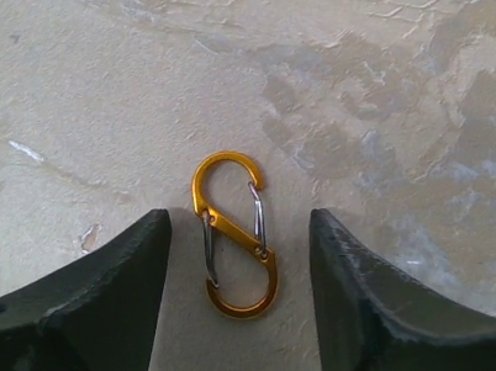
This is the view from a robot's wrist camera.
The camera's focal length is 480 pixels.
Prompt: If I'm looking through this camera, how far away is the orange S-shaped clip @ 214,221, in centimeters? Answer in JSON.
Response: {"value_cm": 15.2}

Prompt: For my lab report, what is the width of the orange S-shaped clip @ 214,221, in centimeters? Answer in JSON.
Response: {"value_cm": 1.9}

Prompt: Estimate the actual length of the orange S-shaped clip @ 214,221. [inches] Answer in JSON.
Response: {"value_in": 2.1}

